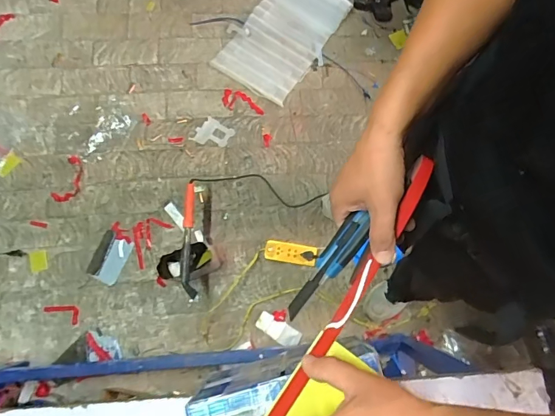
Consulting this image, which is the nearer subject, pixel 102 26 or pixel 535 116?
pixel 535 116

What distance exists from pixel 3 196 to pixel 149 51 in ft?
2.27

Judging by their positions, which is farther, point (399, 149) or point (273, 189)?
point (273, 189)

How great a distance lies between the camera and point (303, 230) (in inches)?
55.42

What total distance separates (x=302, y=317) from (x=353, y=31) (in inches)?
41.39

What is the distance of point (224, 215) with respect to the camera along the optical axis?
56.25 inches

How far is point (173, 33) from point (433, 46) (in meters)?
1.40

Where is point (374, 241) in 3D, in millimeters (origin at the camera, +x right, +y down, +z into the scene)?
(101, 34, 425)

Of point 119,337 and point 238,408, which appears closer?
point 238,408

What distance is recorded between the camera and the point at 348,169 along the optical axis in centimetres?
43.3

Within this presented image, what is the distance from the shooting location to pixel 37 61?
1.60 meters

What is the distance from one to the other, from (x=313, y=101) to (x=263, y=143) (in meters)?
0.23

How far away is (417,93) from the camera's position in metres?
0.39

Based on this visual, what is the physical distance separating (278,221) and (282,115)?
1.249 feet

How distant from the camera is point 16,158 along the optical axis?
1.51 m

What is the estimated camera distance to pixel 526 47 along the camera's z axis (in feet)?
0.92

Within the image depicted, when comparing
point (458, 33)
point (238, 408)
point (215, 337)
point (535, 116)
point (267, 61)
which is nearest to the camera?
point (535, 116)

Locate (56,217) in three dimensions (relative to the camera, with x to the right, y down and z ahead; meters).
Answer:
(-0.713, 0.023, 1.459)

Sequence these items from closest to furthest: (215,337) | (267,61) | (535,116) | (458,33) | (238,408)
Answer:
(535,116), (458,33), (238,408), (215,337), (267,61)

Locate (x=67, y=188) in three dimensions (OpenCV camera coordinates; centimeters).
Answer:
(-69.2, -7.1, 147.6)

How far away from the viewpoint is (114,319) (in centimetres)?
139.5

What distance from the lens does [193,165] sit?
146.7cm

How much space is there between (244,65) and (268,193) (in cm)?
49.2
